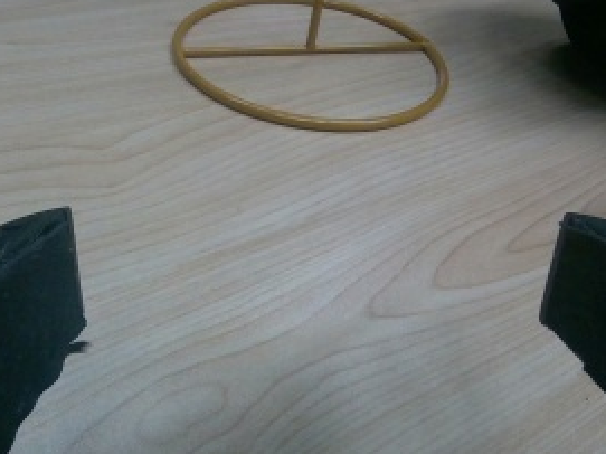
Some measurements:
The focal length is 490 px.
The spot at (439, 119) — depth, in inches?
10.1 in from the camera.
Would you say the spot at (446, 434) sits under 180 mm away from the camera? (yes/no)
yes
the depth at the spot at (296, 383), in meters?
Close to 0.141 m.
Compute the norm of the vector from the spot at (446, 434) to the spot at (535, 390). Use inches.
Somewhere around 1.4 in.
